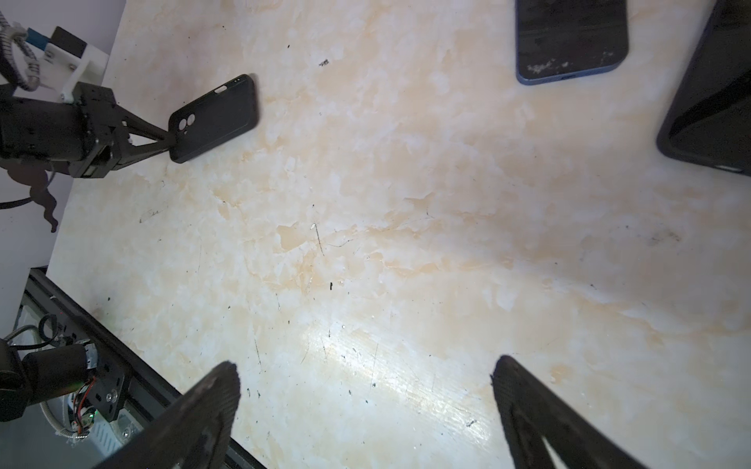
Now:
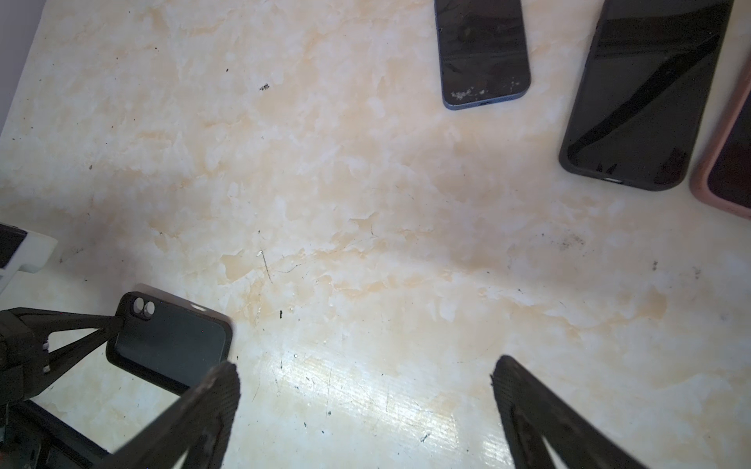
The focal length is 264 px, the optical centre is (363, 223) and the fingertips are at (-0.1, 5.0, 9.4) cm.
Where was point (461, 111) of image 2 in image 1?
[538, 86]
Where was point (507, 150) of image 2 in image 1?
[590, 130]
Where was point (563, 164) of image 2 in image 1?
[662, 148]
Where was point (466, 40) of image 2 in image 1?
[549, 7]
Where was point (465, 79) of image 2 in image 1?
[545, 51]
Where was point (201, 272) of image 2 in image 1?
[258, 240]
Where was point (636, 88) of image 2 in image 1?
out of view
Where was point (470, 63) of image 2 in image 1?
[553, 32]
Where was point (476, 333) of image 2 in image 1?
[536, 326]
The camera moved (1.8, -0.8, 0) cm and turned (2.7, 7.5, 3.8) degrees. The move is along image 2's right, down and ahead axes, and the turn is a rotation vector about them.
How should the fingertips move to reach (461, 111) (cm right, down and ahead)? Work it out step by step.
Match in image 1: (538, 86)
Lens distortion: small
Without the rotation = (538, 86) rotated by (-2.7, -7.5, -3.8) degrees = (481, 101)
Disparity in x = 481 − 461 = 20 px
Pixels from centre = 481 − 363 = 118 px
Depth = (focal length × move right − pixels from centre × move ahead) / disparity = (264 × 1.8 − 118 × 0) / 20 = (475.2 − 0) / 20 = 475.2 / 20 = 23.8 cm
Right of the camera ≈ 8.9 cm
Down from the camera ≈ -9.5 cm
Offset = (right, down, depth) − fingertips = (8.9, -9.5, 23.8) − (-0.1, 5.0, 9.4) = (9.0, -14.5, 14.4) cm
Between the fingers? no
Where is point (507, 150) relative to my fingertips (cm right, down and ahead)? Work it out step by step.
Match in image 1: (590, 130)
Lens distortion: small
Without the rotation = (590, 130) rotated by (-2.7, -7.5, -3.8) degrees = (528, 139)
Disparity in x = 528 − 507 = 21 px
Pixels from centre = 528 − 363 = 165 px
Depth = (focal length × move right − pixels from centre × move ahead) / disparity = (264 × 1.8 − 165 × 0) / 21 = (475.2 − 0) / 21 = 475.2 / 21 = 22.6 cm
Right of the camera ≈ 12.3 cm
Down from the camera ≈ -5.8 cm
Offset = (right, down, depth) − fingertips = (12.3, -5.8, 22.6) − (-0.1, 5.0, 9.4) = (12.4, -10.8, 13.2) cm
Between the fingers? no
